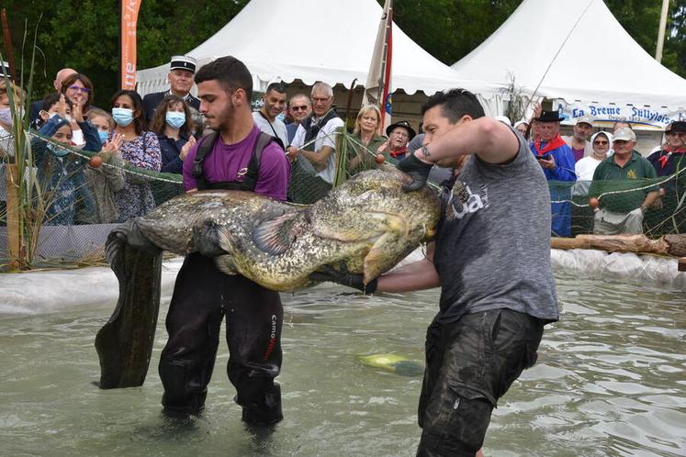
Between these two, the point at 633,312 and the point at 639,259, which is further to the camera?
the point at 639,259

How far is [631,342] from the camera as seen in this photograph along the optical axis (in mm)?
6855

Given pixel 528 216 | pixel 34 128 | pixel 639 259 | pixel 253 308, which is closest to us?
pixel 528 216

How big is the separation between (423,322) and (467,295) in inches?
159

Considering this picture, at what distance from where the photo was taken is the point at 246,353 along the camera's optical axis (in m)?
4.01

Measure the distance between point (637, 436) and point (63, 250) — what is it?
16.0ft

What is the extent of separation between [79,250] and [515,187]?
495 cm

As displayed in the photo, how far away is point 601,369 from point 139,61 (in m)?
16.0

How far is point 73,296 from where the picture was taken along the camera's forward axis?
6625 millimetres

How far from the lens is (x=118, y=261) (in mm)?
4152

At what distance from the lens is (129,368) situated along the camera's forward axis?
175 inches

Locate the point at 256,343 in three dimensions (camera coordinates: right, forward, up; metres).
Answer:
(-0.41, 4.01, -0.55)

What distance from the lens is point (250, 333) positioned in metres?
4.00

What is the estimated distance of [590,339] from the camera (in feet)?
22.7

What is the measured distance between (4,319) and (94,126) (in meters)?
2.29

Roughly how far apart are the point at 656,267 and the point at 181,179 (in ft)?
18.3

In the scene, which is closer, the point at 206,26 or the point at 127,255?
the point at 127,255

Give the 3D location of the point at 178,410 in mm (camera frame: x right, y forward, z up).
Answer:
(-838, 4254, -929)

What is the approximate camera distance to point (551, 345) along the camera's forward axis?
263 inches

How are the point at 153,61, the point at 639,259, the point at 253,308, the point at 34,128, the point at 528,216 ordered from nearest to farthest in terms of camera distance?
the point at 528,216, the point at 253,308, the point at 34,128, the point at 639,259, the point at 153,61

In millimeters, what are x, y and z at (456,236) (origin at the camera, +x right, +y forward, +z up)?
(469, 3438, -32)

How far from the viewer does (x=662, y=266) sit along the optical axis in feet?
31.7
